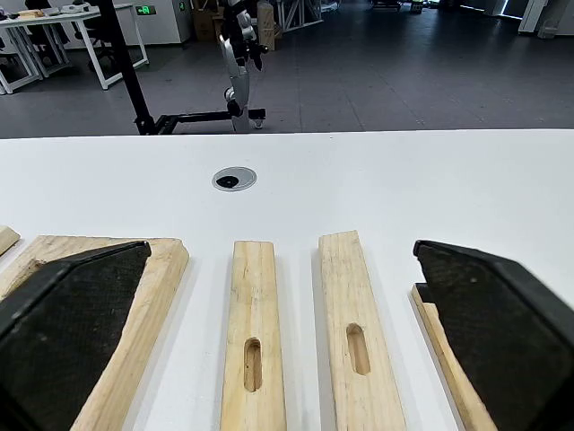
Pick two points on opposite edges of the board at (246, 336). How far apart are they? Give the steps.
Real size: about 3.5 cm
Edge pixels: (227, 336), (279, 336)
Size in pixels = 279 - 227 = 52 px
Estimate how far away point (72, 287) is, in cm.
6.4
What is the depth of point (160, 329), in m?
0.21
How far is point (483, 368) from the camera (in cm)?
6.3
